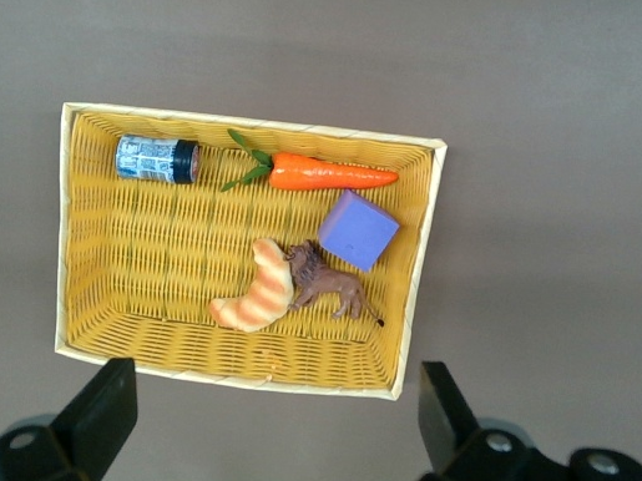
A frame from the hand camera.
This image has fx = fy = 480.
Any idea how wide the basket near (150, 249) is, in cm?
38.0 cm
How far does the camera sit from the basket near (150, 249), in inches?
22.4 in
